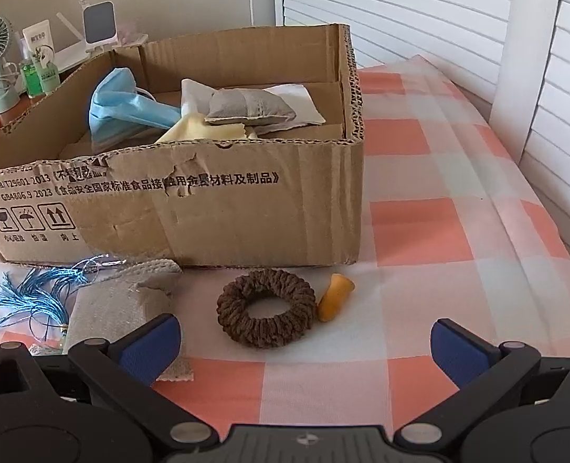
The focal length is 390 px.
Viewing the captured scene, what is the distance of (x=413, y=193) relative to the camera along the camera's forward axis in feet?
0.826

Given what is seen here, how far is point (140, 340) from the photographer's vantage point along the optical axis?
0.344 feet

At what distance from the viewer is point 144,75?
0.381 m

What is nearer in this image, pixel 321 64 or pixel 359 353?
pixel 359 353

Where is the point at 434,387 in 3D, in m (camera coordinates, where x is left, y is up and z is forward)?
(-0.065, -0.069, 0.154)

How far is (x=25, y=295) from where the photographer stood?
0.678ft

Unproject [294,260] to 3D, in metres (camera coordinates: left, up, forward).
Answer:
(-0.005, -0.015, 0.203)

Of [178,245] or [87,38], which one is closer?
[178,245]

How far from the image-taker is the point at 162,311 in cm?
18.1

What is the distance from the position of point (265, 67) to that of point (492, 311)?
312mm

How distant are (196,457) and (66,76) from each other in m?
0.890

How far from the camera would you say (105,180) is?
0.175m

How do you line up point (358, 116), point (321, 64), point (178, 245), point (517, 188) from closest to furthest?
1. point (358, 116)
2. point (178, 245)
3. point (517, 188)
4. point (321, 64)

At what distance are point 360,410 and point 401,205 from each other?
5.41 inches

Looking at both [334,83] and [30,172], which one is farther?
[334,83]

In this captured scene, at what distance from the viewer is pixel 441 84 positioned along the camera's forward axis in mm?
390

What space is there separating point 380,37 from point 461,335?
557mm

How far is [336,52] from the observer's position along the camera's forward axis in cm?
35.8

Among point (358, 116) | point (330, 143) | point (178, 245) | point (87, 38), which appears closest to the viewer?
point (330, 143)

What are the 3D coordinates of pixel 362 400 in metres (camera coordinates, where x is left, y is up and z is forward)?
(-0.033, -0.073, 0.155)

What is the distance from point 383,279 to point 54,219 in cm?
18.7

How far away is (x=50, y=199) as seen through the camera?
0.607 ft

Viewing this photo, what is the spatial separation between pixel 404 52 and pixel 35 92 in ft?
2.309
